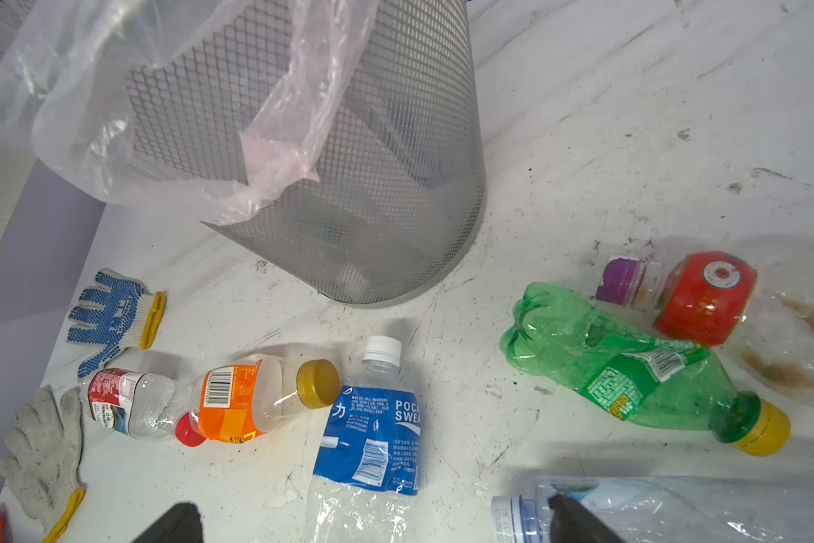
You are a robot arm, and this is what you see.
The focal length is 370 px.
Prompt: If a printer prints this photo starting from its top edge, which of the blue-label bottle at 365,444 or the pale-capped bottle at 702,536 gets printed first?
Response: the blue-label bottle

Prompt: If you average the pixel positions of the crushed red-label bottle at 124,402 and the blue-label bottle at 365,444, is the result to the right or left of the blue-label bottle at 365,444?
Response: left

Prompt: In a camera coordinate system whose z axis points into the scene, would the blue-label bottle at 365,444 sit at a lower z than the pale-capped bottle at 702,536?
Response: no

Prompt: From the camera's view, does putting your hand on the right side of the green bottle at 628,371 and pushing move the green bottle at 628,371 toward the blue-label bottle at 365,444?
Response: yes

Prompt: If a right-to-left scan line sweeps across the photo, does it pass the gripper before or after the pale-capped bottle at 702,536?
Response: after

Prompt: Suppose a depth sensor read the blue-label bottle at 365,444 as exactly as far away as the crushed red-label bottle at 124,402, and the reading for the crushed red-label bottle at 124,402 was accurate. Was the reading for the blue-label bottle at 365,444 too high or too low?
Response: too high

